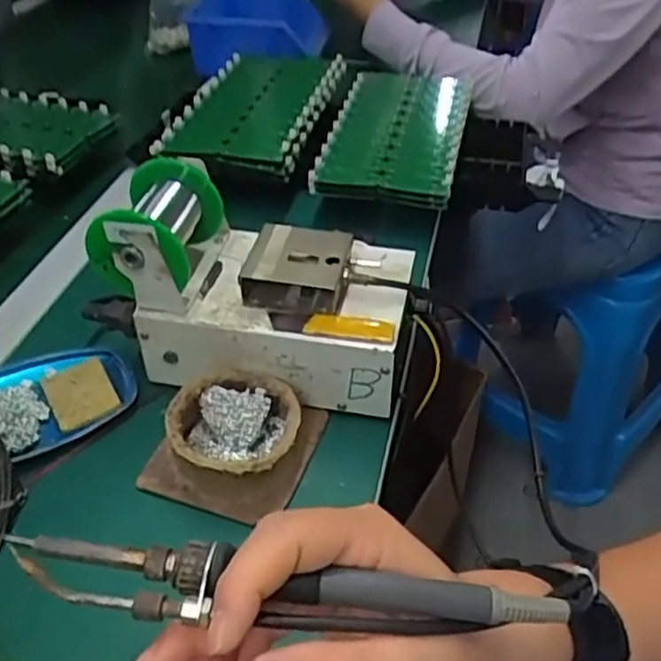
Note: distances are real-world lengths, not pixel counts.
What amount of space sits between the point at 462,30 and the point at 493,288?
519 millimetres

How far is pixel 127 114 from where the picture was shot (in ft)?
4.495

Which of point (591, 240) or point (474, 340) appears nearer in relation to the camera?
point (591, 240)

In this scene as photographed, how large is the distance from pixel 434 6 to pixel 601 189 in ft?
1.449

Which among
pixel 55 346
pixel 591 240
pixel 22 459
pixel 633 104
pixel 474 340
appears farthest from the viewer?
pixel 474 340

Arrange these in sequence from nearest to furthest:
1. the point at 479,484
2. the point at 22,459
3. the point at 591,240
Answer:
the point at 22,459, the point at 591,240, the point at 479,484

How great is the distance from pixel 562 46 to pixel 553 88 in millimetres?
49

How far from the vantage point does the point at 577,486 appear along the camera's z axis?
4.303ft

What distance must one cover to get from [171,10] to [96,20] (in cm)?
28.2

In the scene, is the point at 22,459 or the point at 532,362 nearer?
the point at 22,459

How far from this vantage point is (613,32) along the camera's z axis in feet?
2.700

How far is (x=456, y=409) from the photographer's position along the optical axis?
105.3 cm

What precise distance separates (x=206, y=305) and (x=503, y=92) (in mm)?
515

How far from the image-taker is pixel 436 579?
266 millimetres

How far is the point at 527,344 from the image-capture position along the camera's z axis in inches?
59.12

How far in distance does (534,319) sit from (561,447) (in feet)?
0.966

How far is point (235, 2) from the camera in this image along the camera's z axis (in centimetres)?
92.7

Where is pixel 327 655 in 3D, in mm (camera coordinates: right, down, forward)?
(-1, 111, 243)

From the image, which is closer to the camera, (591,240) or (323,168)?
(591,240)

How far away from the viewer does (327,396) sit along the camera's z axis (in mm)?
485

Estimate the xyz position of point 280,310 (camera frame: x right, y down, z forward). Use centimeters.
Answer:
(-3.3, -1.3, 47.2)

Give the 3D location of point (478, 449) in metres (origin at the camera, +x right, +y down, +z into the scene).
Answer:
(0.254, 0.204, 1.211)

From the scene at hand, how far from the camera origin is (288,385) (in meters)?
0.470
